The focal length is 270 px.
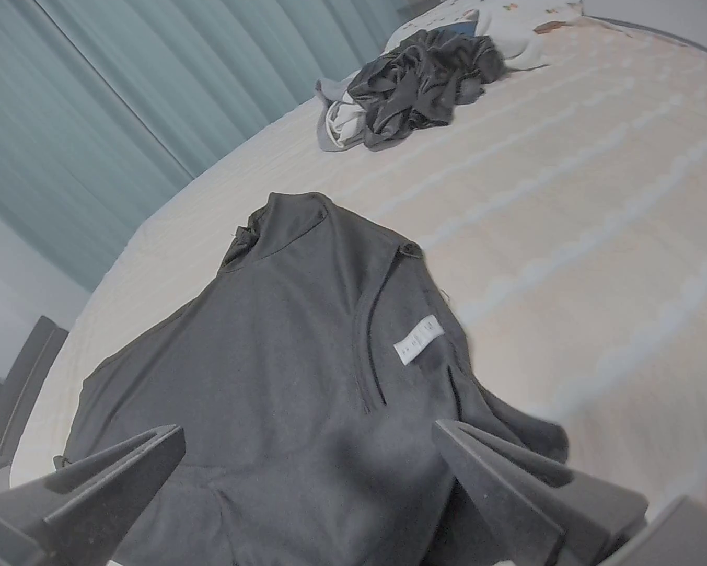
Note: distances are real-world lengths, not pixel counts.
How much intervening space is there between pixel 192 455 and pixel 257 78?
5.263 ft

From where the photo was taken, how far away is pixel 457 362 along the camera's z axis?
14.2 cm

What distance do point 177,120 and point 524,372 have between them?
5.745ft

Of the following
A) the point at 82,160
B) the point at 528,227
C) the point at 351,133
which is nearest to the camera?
the point at 528,227

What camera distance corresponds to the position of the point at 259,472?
146 mm

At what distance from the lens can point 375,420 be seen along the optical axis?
145 mm

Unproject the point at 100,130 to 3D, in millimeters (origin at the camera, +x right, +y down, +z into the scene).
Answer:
(-1422, -929, 1016)

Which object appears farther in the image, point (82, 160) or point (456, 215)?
point (82, 160)

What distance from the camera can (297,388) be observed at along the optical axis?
186mm

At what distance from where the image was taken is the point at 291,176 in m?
0.480

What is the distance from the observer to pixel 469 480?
69 mm

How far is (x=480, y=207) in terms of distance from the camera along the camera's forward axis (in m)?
0.231

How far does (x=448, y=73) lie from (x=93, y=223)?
7.270 feet

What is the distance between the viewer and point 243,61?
1078 mm

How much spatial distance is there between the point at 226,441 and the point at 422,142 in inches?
16.03

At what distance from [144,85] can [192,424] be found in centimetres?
171.0

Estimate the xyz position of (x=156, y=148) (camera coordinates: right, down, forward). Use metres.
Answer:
(-1.109, -0.812, 1.214)

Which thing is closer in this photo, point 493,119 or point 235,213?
point 493,119

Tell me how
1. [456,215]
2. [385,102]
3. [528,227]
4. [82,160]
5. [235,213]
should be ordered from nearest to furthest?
1. [528,227]
2. [456,215]
3. [385,102]
4. [235,213]
5. [82,160]

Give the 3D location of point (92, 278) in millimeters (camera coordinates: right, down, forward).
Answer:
(-2190, -58, 1629)

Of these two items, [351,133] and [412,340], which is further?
[351,133]

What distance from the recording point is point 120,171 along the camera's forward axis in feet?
3.975

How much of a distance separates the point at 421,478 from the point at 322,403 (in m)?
0.079
